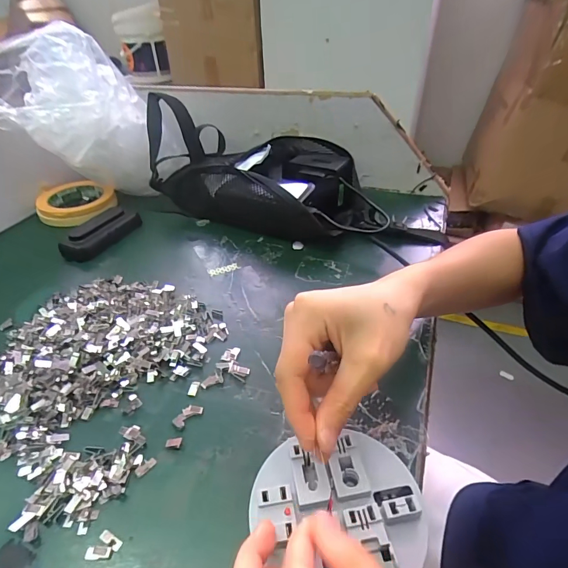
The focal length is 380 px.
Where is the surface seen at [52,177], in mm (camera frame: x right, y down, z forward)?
(-428, -198, 703)

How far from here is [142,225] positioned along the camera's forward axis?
53.5cm

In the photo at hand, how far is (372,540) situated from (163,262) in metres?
0.361

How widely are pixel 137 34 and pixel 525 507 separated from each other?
1.800 meters

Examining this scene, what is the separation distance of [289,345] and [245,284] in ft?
0.688

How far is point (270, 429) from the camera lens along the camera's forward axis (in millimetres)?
285

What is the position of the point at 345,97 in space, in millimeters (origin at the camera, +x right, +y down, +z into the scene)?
(84, -257, 522)

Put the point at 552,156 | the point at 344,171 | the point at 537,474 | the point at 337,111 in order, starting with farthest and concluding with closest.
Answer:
the point at 552,156
the point at 537,474
the point at 337,111
the point at 344,171

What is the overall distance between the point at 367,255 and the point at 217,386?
24.3 centimetres

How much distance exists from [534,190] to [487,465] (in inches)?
32.51

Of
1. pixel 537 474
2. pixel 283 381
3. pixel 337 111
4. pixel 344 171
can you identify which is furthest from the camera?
pixel 537 474

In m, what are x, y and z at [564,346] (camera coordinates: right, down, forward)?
(0.239, 0.054, 0.323)

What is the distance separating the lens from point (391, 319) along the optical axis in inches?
9.03

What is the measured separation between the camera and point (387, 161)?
1.811 feet

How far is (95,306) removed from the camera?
380mm

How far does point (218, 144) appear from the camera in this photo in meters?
0.574

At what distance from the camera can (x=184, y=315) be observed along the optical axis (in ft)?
1.214

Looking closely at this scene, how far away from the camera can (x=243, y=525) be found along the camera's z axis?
9.45 inches

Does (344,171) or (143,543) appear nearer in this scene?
(143,543)

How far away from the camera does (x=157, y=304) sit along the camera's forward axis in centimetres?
38.6

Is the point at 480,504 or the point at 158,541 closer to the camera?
the point at 158,541

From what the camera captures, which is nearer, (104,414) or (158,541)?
(158,541)

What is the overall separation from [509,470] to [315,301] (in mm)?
980
